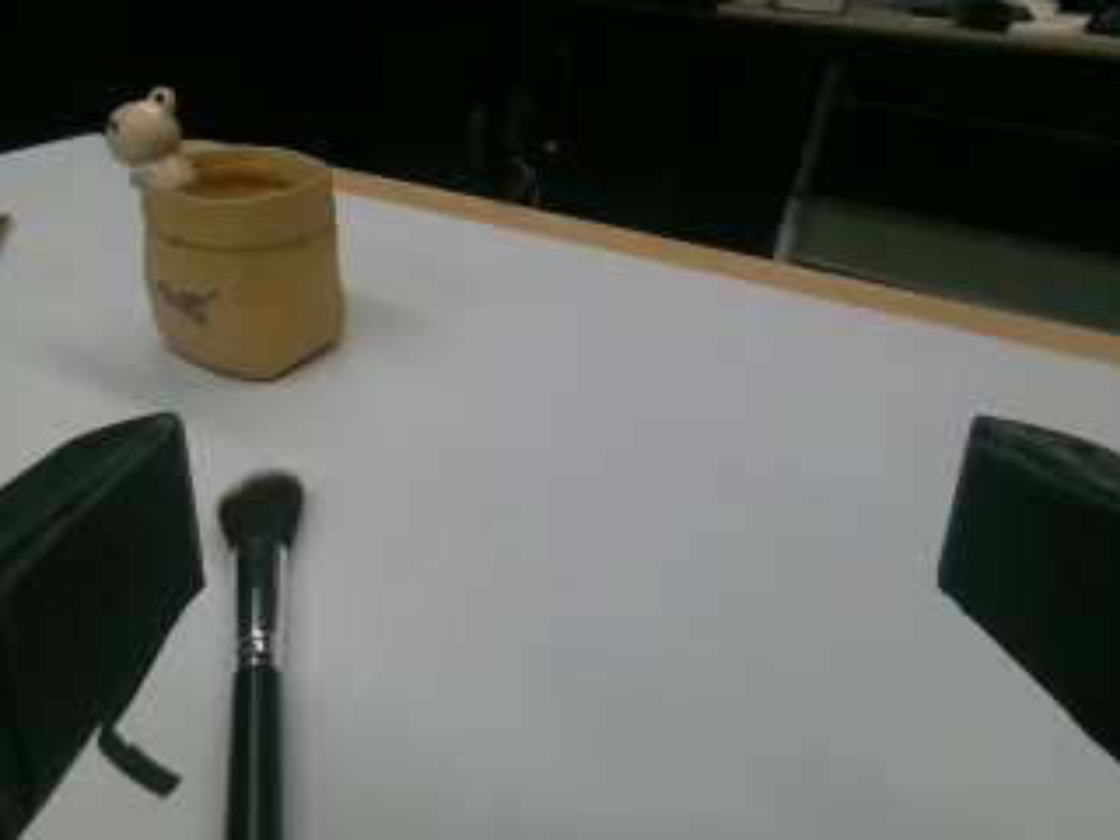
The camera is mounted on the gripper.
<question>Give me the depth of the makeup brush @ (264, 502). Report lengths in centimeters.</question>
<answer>23.1 cm</answer>
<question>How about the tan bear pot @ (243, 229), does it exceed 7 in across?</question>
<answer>nope</answer>
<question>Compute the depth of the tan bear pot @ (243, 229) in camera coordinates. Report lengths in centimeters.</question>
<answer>28.0 cm</answer>
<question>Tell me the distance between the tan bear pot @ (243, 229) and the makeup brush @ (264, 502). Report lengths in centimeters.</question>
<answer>11.0 cm</answer>
